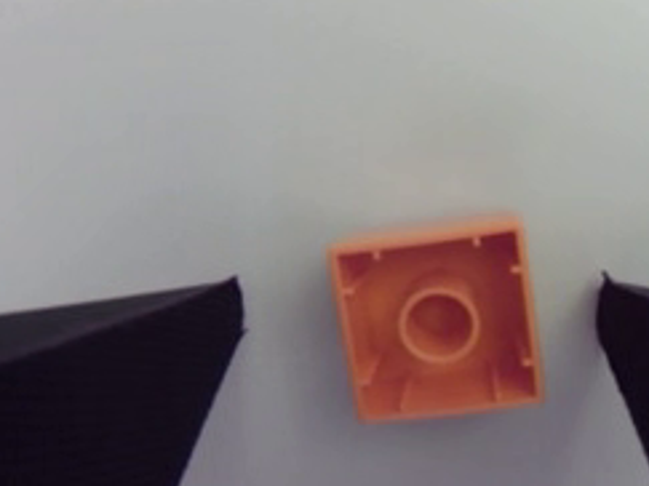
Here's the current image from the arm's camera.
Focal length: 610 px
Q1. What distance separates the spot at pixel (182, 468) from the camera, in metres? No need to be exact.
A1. 0.09 metres or so.

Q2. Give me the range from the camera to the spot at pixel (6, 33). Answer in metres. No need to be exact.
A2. The camera is 0.14 metres from the spot at pixel (6, 33).

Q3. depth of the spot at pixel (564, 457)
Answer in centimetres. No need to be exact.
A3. About 12 centimetres.

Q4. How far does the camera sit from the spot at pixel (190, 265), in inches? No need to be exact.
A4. Maybe 5 inches.

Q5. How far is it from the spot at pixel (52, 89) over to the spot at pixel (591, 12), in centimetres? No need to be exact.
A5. My estimate is 13 centimetres.

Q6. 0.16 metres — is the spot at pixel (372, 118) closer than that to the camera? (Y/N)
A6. Y

